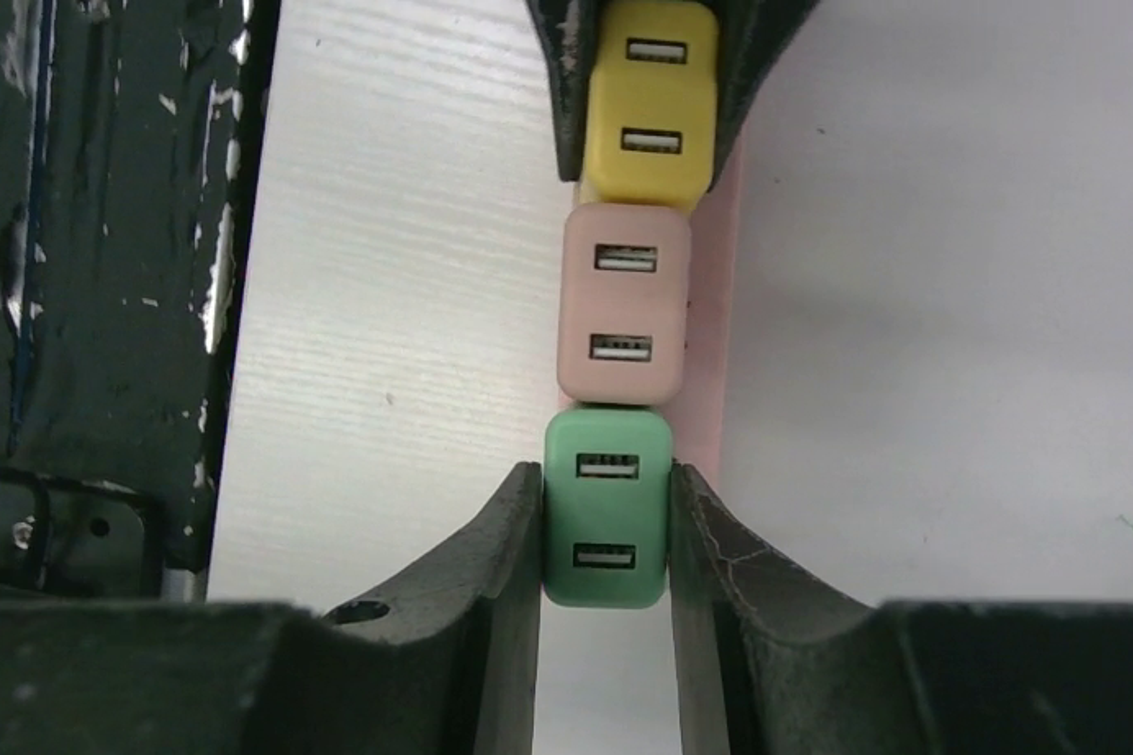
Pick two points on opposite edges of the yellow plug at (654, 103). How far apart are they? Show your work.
True size ≈ 2.5 cm
Endpoints: (588, 98), (715, 108)
Size in the image = √((715 − 588)² + (108 − 98)²) = 127 px
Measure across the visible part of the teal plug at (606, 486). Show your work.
True size ≈ 4.0 cm
Endpoints: (603, 605), (609, 407)
Size in the image = √((609 − 603)² + (605 − 407)²) = 198 px
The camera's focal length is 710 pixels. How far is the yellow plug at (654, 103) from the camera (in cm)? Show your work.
Distance = focal length × true size ÷ size in the image = 710 × 2.5 ÷ 127 = 14.0 cm
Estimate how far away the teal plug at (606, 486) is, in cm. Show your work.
Distance = focal length × true size ÷ size in the image = 710 × 4.0 ÷ 198 = 14.3 cm
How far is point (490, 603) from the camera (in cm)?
7.7
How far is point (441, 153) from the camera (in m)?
0.221
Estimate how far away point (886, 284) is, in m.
0.227
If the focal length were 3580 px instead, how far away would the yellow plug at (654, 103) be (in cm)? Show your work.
Distance = focal length × true size ÷ size in the image = 3580 × 2.5 ÷ 127 = 70.5 cm
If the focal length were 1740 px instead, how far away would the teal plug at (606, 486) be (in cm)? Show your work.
Distance = focal length × true size ÷ size in the image = 1740 × 4.0 ÷ 198 = 35.2 cm
